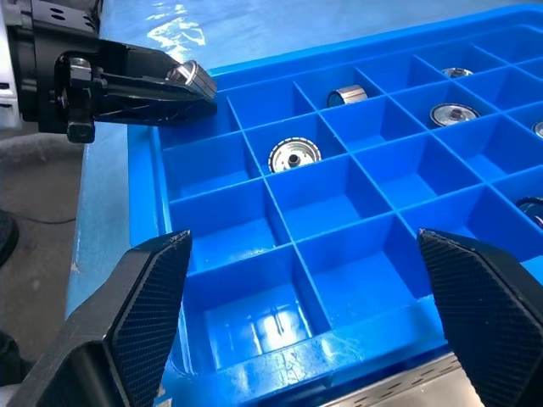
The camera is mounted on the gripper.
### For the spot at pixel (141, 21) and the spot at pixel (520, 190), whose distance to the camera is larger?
The spot at pixel (141, 21).

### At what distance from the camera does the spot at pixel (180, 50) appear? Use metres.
0.475 m.

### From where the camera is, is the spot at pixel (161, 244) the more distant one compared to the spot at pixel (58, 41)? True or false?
False.

